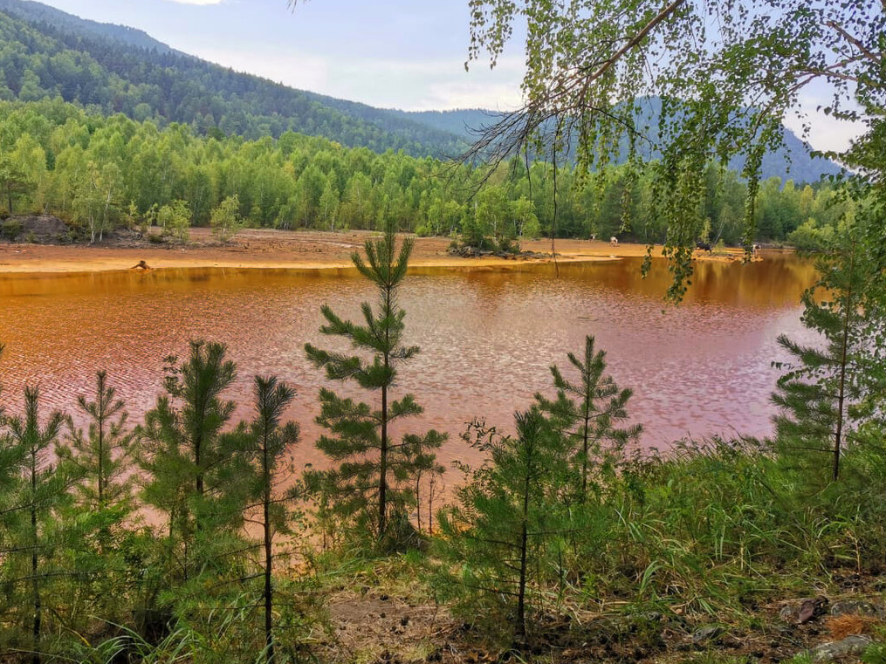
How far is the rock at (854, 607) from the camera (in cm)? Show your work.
Opposite edges: (830, 609), (883, 611)
Actual span ~ 24.6 cm
Apparent span = sqrt((883 - 830)**2 + (611 - 609)**2) = 53 px
Focal length ~ 610 px
Depth = focal length * actual span / apparent span = 610 * 24.6 / 53 = 283.1 cm
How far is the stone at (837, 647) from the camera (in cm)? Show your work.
Opposite edges: (811, 654), (870, 640)
Actual span ~ 24.9 cm
Apparent span = sqrt((870 - 811)**2 + (654 - 640)**2) = 61 px
Depth = focal length * actual span / apparent span = 610 * 24.9 / 61 = 249.0 cm
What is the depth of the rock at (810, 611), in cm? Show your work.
Opposite edges: (794, 620), (827, 601)
Actual span ~ 18.3 cm
Apparent span = sqrt((827 - 794)**2 + (620 - 601)**2) = 38 px
Depth = focal length * actual span / apparent span = 610 * 18.3 / 38 = 293.8 cm
